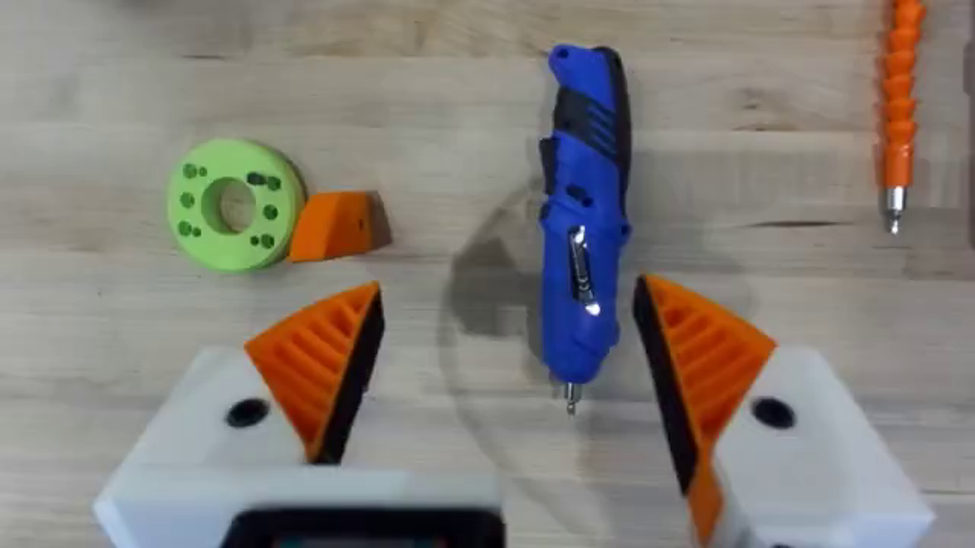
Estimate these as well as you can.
The physical length of the blue screwdriver @ column 587, row 149 comes to roughly twenty centimetres.
To grasp the blue screwdriver @ column 587, row 149, the gripper must open about five centimetres.
